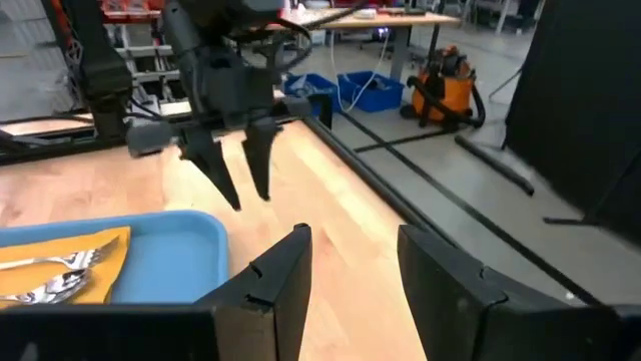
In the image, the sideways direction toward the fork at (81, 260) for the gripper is left.
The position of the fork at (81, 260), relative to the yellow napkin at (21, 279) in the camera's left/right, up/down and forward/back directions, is 49 millimetres right, 15 millimetres up and 20 millimetres forward.
